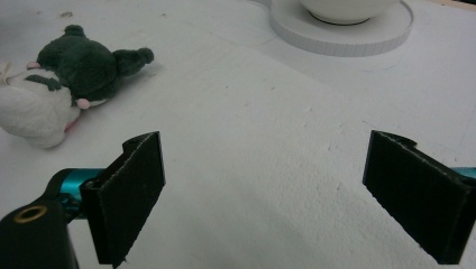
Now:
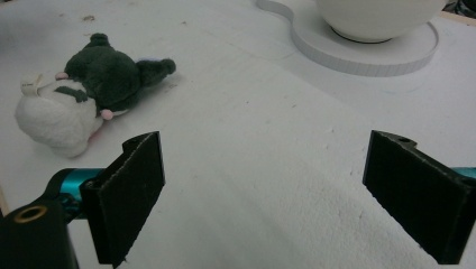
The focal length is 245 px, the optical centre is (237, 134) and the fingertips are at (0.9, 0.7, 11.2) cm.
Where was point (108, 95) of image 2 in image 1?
[82, 83]
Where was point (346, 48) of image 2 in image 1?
[324, 31]
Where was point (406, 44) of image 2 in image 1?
[382, 23]
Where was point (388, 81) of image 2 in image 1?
[366, 60]
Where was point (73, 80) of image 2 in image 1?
[45, 69]
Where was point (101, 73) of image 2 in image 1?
[74, 61]
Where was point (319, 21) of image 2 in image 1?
[297, 7]
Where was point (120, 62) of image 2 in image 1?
[94, 50]
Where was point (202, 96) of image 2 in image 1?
[181, 84]
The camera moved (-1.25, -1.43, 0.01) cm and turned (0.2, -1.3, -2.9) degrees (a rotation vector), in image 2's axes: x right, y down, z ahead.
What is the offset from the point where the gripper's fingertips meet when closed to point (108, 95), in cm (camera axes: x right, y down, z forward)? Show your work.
In image 1: (82, 83)
Lens distortion: small
Without the rotation = (82, 83) rotated by (-0.2, 1.3, 2.9) degrees = (92, 77)
Parallax in y = 77 − 95 = -18 px
Pixels from centre = 77 − 134 = -57 px
Depth = (focal length × move down − pixels from centre × move ahead) ÷ parallax = (245 × (-1.43) − (-57) × 0.01) ÷ (-18) = (-350.35 − (-0.57)) ÷ (-18) = -349.78 ÷ (-18) = 19.4 cm
Right of the camera = (x − centre x) × depth ÷ focal length = (108 − 237) × 19.4 ÷ 245 = -10.2 cm
Down from the camera = (y − centre y) × depth ÷ focal length = (95 − 134) × 19.4 ÷ 245 = -3.1 cm
From the fingertips = (right, down, depth) − fingertips = (-10.2, -3.1, 19.4) − (0.9, 0.7, 11.2) = (-11.1, -3.8, 8.2) cm
Would closing now pinch that exact spot? no
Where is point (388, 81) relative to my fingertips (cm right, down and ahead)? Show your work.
In image 1: (366, 60)
Lens distortion: small
Without the rotation = (366, 60) rotated by (-0.2, 1.3, 2.9) degrees = (377, 67)
Parallax in y = 67 − 81 = -14 px
Pixels from centre = 67 − 134 = -67 px
Depth = (focal length × move down − pixels from centre × move ahead) ÷ parallax = (245 × (-1.43) − (-67) × 0.01) ÷ (-14) = (-350.35 − (-0.67)) ÷ (-14) = -349.68 ÷ (-14) = 25.0 cm
Right of the camera ≈ 15.6 cm
Down from the camera ≈ -5.4 cm
From the fingertips = (right, down, depth) − fingertips = (15.6, -5.4, 25.0) − (0.9, 0.7, 11.2) = (14.7, -6.1, 13.8) cm
Would closing now pinch that exact spot? no
